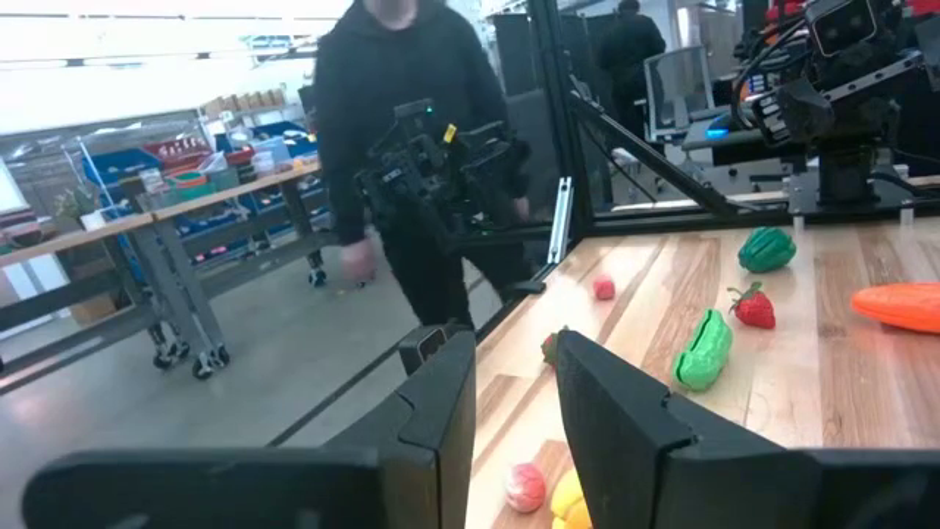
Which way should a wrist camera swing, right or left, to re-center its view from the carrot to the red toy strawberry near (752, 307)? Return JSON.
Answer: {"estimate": "left"}
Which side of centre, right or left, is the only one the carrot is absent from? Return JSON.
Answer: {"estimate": "left"}
